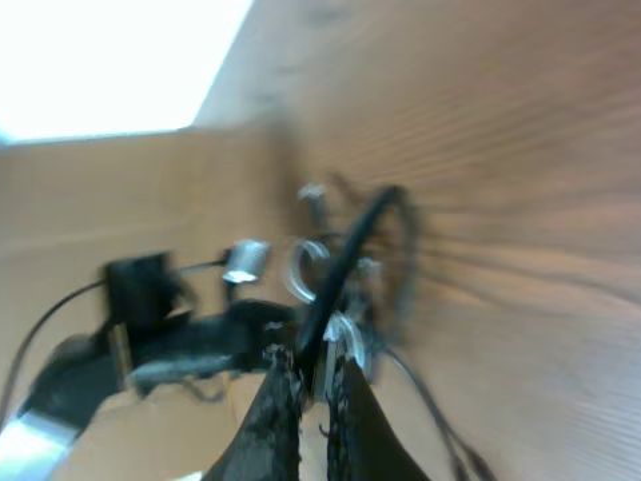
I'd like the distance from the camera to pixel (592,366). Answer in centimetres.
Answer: 20.0 centimetres
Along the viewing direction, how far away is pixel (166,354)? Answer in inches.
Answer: 15.6 inches
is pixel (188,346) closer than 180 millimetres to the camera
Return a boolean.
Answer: false
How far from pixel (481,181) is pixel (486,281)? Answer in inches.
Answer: 2.2 inches
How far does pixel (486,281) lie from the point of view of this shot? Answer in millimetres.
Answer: 249 millimetres
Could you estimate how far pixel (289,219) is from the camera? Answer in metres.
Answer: 0.503 metres
